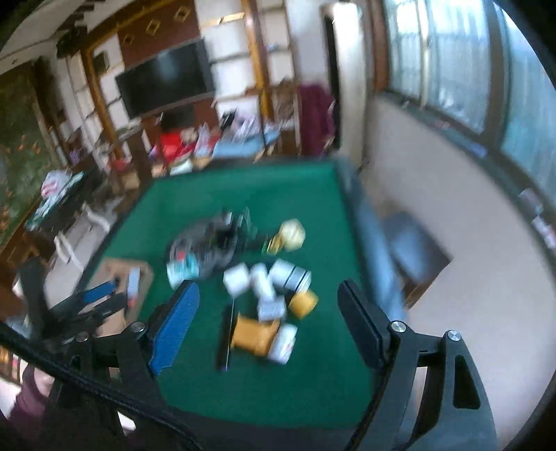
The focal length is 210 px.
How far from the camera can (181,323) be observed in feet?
0.286

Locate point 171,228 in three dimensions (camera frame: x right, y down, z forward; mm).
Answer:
(-293, -3, 606)

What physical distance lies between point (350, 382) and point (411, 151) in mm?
1447

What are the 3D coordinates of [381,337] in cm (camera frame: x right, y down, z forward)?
(4.3, 4.1, 6.6)

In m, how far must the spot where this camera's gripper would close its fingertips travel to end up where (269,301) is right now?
0.262

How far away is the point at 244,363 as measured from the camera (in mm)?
317

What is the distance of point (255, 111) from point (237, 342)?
223.3cm

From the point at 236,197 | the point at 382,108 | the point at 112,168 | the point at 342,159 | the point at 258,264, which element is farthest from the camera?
the point at 112,168

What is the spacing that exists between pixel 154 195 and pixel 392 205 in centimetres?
164.7

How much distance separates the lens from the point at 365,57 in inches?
48.94

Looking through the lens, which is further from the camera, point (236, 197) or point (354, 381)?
point (236, 197)

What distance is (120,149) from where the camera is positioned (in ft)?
7.594

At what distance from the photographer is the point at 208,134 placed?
1.925 m

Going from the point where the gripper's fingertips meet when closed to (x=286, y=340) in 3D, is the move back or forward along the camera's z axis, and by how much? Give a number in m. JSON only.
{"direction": "forward", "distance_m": 0.181}

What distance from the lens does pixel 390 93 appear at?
4.337 feet

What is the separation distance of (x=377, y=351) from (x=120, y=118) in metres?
3.145

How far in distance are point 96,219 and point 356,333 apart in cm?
249.3

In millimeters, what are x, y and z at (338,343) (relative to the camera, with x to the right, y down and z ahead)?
(121, 196, 321)

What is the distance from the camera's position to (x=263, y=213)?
1.963ft

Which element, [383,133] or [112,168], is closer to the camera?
[383,133]

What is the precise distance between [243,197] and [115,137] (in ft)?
9.025

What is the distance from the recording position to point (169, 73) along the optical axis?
162.3 centimetres

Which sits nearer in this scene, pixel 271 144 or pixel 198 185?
pixel 198 185

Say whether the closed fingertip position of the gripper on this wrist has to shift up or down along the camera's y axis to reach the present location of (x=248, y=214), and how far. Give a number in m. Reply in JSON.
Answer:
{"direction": "up", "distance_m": 0.078}

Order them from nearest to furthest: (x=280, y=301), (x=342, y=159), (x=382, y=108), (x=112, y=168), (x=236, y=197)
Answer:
(x=280, y=301), (x=236, y=197), (x=342, y=159), (x=382, y=108), (x=112, y=168)

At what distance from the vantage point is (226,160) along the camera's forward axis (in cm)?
170.5

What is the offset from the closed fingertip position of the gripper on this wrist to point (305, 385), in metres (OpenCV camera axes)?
(0.059, 0.214, 0.146)
